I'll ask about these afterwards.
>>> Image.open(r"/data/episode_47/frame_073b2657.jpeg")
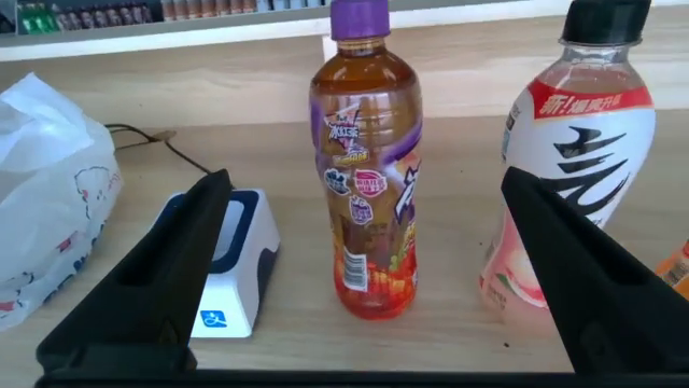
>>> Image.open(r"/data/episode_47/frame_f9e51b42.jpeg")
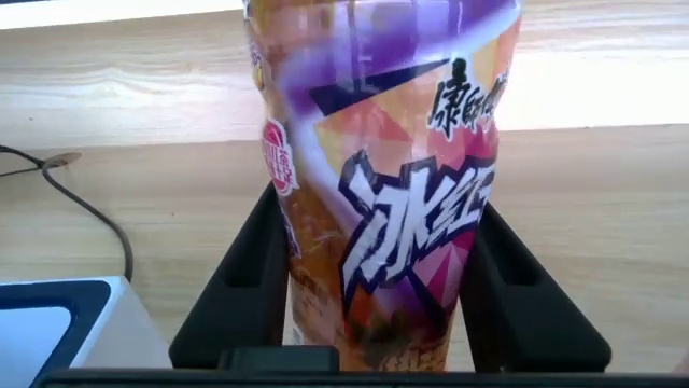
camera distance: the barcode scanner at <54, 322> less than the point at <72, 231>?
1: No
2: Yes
2
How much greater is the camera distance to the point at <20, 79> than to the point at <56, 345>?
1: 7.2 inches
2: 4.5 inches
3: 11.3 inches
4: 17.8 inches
3
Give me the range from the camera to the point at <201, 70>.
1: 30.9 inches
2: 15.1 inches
2
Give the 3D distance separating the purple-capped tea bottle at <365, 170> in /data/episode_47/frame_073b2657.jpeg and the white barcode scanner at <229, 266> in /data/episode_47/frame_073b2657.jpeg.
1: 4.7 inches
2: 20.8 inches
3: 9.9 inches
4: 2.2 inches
1
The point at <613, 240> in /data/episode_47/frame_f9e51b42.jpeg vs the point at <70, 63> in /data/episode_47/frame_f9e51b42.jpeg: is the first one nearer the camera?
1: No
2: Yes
2
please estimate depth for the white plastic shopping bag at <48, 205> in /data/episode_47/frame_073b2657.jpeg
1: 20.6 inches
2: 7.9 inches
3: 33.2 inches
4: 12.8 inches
4
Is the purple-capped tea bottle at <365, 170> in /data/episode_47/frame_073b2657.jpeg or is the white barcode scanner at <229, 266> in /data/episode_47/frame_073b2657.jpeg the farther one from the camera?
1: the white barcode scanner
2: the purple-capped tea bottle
1
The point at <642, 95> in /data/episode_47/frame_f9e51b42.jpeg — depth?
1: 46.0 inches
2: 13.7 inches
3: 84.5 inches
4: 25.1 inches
2
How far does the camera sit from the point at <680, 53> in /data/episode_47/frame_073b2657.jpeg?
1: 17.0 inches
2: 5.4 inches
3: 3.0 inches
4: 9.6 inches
1
